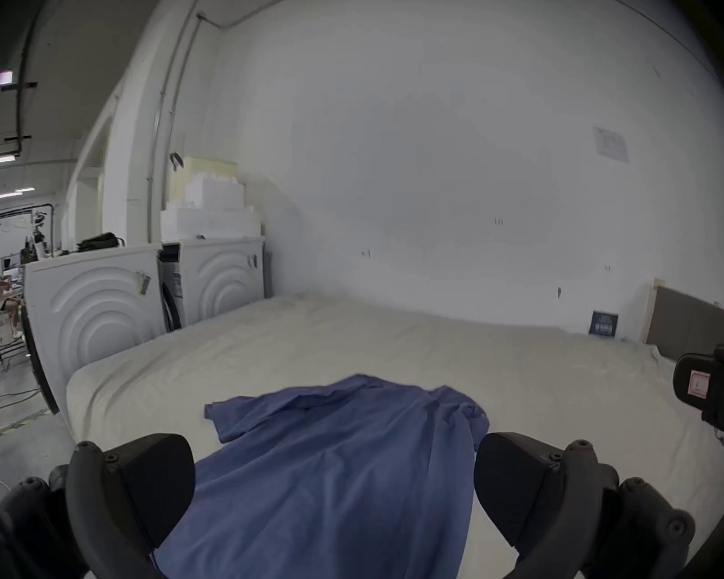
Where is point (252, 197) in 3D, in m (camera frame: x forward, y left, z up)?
(1.517, 0.705, 0.623)

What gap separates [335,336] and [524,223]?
96.5 centimetres

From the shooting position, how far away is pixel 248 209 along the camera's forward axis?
51.80 inches

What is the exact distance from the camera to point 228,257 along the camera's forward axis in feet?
3.740

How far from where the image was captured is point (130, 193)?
1.170m

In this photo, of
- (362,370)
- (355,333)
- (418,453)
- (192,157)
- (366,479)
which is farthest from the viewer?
(192,157)

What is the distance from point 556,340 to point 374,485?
0.946 m

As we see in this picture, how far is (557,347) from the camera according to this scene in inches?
30.12

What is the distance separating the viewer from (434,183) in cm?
112.2

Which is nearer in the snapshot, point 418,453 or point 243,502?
point 243,502

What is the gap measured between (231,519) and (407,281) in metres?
1.163

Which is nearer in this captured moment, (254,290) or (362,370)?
(362,370)

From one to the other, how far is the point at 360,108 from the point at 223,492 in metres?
1.576

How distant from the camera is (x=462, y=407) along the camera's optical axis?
16.33 inches

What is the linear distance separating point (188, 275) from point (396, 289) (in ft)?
3.201

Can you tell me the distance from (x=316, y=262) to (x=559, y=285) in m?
1.263

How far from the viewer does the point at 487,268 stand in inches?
43.20

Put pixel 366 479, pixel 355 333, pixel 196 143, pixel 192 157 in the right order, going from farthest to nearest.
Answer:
pixel 196 143 > pixel 192 157 > pixel 355 333 > pixel 366 479

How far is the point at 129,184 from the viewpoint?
114.6 cm

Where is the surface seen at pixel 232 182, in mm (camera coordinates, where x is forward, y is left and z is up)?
(1169, 668, 585)

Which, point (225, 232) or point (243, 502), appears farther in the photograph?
point (225, 232)

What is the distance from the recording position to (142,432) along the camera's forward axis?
28.6cm

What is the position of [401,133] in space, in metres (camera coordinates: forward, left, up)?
(1.129, -0.210, 0.780)
